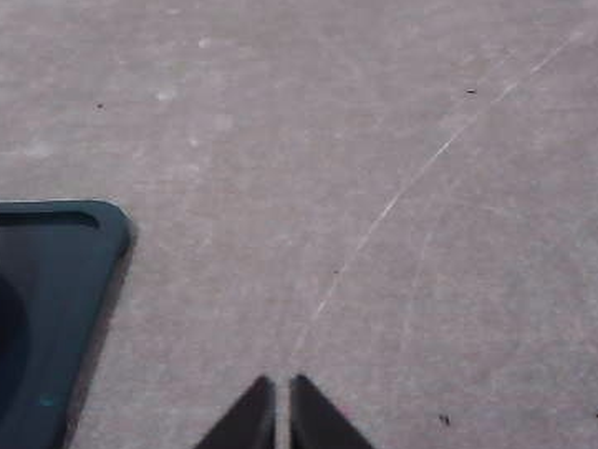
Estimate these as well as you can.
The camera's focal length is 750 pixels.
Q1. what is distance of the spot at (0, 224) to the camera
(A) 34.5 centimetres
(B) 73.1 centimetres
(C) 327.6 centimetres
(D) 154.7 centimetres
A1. (A)

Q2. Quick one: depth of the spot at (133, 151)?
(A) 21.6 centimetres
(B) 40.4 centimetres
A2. (B)

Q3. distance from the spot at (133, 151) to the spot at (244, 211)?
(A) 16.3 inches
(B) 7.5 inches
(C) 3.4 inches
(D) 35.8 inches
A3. (C)

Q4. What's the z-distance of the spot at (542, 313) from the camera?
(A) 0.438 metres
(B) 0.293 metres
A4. (B)

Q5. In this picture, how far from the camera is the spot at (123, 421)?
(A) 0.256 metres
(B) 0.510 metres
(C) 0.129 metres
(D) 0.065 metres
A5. (A)

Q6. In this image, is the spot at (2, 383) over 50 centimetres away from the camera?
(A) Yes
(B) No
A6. (B)

